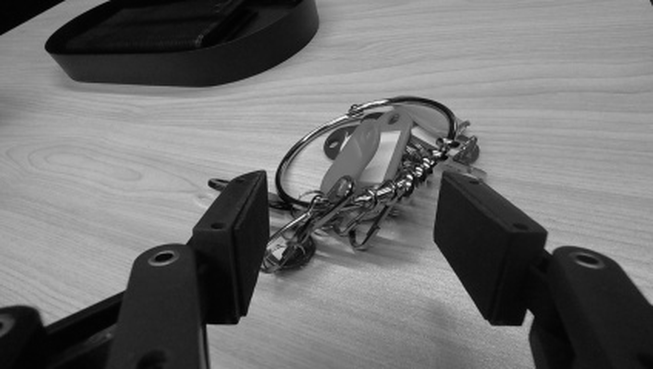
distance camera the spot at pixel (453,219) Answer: 3.7 in
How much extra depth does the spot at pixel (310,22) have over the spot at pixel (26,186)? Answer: 1.8 in
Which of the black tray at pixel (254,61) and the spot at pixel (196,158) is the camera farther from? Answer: the black tray at pixel (254,61)
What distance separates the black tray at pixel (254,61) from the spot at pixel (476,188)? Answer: 8.2 in
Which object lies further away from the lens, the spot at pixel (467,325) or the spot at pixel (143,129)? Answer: the spot at pixel (143,129)
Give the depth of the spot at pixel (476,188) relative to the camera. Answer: 3.5 in
